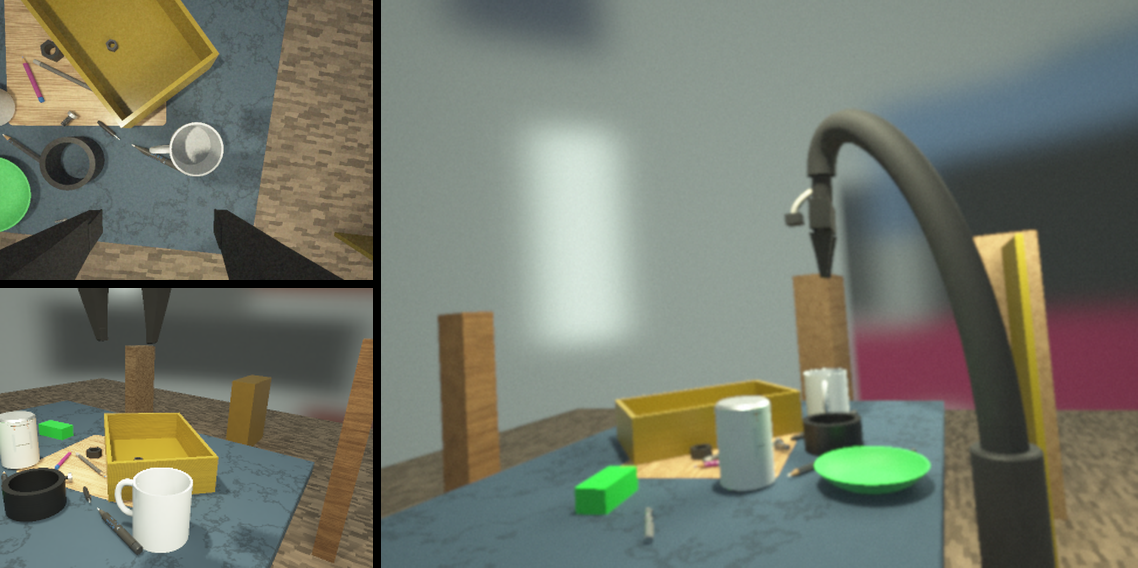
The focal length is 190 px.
When you look at this picture and think about how far things are from the camera, which would you say is nearer, pixel (283,151) or the bin located at (127,20)? The bin located at (127,20).
Range to the nut located at (110,43)? 37.1 centimetres.
Work out how far pixel (100,57) is from the camera's viewpoint. 37.5 centimetres.
The bolt located at (69,118) is less than 90 centimetres from camera, true? Return a boolean. True
How far away from the viewer does the plug located at (107,129) sit? 37.7 centimetres.
